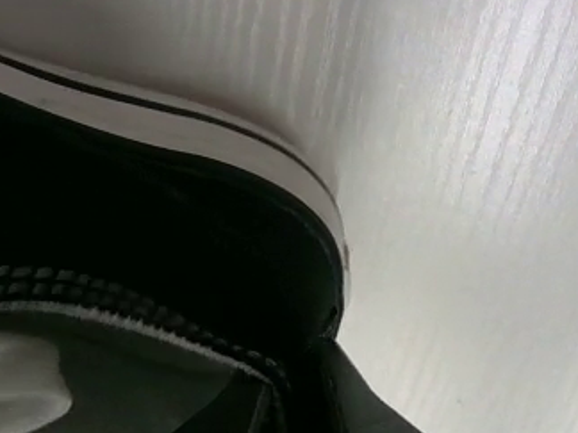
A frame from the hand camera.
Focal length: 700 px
Question: Estimate how far point x=127, y=175 lies from point x=348, y=57 in the physical scene. [meters]
Answer: 0.059

Question: closer one? point x=500, y=207 / point x=66, y=79
Answer: point x=66, y=79

Question: Judge whether point x=334, y=98 lies more than 0.12 m away from the camera.
Answer: yes

Question: How far is point x=172, y=57 located from point x=334, y=98 in meters?
Answer: 0.039

Question: How much distance separates the camera from point x=127, y=175 in meters?
Answer: 0.143

Question: need distance point x=500, y=207 to point x=320, y=9
[meters]
Answer: 0.072

Question: How far does the camera sit from point x=172, y=57 in meters?
Answer: 0.163

